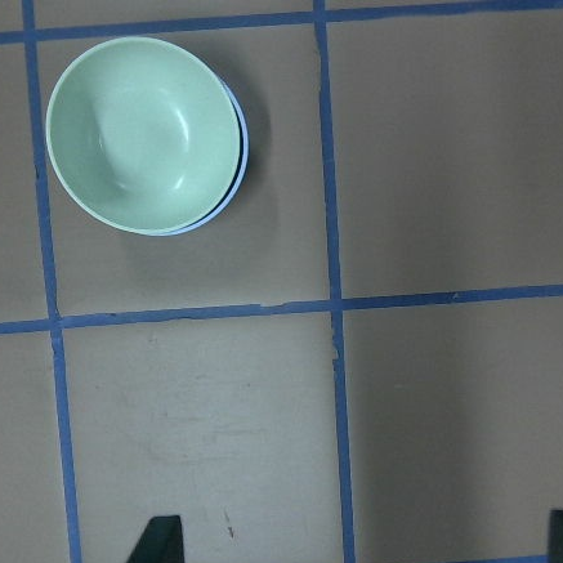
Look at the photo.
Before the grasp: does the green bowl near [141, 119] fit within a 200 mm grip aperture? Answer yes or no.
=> yes
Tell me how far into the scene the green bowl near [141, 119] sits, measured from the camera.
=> 48.4 cm
